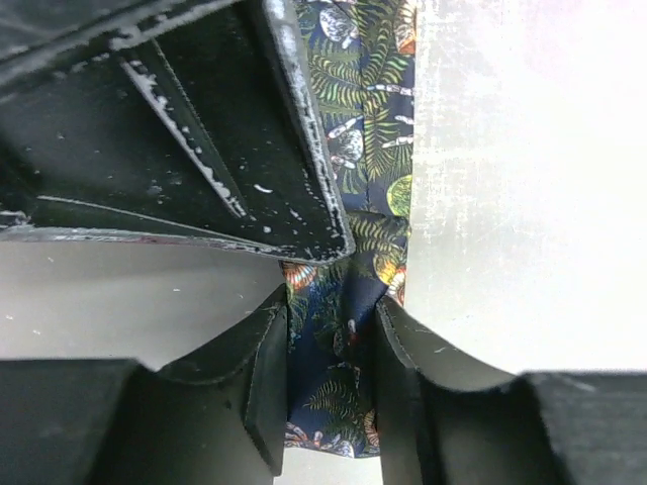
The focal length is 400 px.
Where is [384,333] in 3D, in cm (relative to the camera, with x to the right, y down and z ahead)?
(1.4, 2.3, 10.1)

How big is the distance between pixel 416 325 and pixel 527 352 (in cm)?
9.3

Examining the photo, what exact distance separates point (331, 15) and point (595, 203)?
0.122 m

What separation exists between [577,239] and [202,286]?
148 mm

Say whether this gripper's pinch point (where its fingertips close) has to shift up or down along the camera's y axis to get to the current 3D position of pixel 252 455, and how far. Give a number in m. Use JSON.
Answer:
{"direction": "down", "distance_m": 0.025}

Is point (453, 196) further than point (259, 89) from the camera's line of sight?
Yes

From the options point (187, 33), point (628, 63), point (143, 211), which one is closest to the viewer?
point (187, 33)

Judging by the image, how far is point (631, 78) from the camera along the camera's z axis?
0.472ft

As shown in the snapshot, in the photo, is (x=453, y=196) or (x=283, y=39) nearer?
(x=283, y=39)

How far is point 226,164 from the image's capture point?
0.274 feet

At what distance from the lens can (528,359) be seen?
0.545 ft

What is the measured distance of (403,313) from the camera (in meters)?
0.110

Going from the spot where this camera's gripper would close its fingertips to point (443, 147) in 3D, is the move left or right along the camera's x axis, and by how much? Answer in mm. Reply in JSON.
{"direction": "right", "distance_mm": 41}

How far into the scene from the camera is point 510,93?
0.142m

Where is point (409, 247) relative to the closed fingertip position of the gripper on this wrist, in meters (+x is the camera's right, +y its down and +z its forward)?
(0.030, -0.018, 0.002)

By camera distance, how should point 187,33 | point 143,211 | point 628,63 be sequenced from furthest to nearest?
point 628,63 > point 143,211 > point 187,33

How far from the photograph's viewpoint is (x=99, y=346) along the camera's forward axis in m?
0.151

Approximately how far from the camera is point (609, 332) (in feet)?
0.546

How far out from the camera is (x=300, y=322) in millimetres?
130

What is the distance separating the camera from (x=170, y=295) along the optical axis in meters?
0.149

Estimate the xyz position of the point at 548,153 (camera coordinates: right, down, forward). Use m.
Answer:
(0.083, -0.034, 0.148)

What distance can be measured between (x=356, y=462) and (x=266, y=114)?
154 millimetres

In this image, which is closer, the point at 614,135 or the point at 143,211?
the point at 143,211

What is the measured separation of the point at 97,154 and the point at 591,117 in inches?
6.38

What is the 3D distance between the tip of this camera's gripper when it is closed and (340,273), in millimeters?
20

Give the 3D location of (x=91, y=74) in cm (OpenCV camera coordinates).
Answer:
(-3.9, -2.7, 6.3)

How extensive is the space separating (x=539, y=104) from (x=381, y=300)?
0.094 metres
